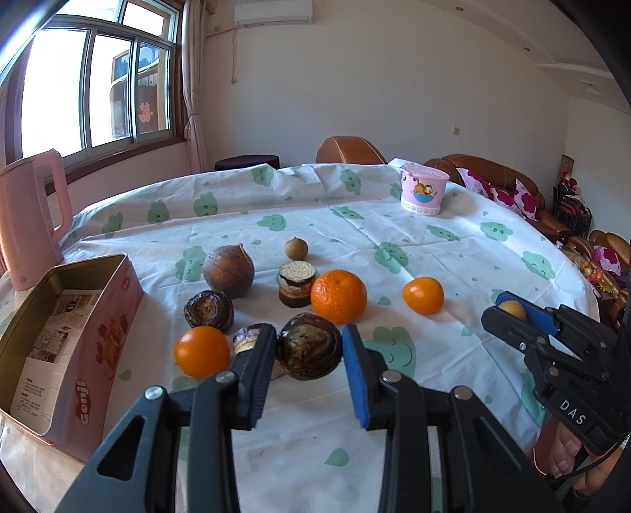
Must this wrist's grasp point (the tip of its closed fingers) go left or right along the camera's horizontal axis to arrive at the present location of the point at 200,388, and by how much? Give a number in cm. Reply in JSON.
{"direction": "left", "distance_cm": 3.7}

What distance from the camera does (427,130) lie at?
2.13m

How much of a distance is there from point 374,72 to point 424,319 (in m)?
2.69

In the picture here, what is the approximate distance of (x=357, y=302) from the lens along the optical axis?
18.2cm

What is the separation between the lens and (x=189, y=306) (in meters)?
0.17

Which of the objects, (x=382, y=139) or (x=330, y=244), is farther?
(x=382, y=139)

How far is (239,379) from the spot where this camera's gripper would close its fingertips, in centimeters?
5.9

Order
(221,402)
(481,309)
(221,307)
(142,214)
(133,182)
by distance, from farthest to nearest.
(133,182) > (142,214) > (481,309) > (221,307) > (221,402)

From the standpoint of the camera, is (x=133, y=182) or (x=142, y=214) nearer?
(x=142, y=214)

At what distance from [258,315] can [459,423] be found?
175mm

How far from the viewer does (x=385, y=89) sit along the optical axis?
1905 millimetres

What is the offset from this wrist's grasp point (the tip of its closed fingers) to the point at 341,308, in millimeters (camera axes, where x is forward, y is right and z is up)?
(49, 25, 6)

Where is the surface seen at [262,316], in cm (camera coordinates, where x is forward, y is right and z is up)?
(20.1, -3.9, -3.9)

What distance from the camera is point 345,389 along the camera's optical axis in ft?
0.47

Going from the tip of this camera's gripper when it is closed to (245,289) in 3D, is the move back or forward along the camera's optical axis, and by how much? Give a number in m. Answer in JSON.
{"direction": "forward", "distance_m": 0.080}

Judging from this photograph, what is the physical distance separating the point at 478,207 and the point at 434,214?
10.2 centimetres

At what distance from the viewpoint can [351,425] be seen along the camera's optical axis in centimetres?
12.3

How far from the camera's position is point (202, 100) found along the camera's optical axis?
6.203ft

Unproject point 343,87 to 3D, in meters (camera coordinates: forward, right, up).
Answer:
(1.921, 0.353, 1.851)

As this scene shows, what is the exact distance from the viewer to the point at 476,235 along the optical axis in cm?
35.4

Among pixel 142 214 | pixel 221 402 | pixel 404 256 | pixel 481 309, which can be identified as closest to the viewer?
pixel 221 402

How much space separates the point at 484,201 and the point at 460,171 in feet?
7.05

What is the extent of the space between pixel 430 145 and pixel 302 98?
1.50 metres

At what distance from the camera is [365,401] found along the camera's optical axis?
71 mm

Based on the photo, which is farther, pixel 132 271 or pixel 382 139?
pixel 382 139

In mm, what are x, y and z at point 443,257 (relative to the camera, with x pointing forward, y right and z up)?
(291, 184, 17)

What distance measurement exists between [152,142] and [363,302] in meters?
2.04
